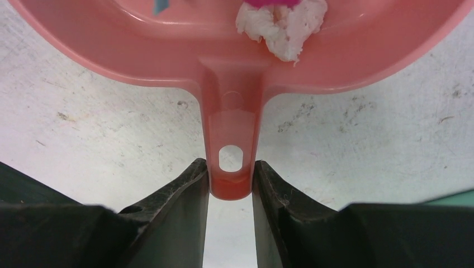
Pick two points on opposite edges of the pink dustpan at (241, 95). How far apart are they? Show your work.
Actual size: about 8.5 cm
Edges: (241, 35), (241, 197)
Size in pixels = 197 - 35 = 162 px
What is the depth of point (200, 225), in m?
0.125
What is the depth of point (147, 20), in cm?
10.9
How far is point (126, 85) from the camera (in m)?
0.136
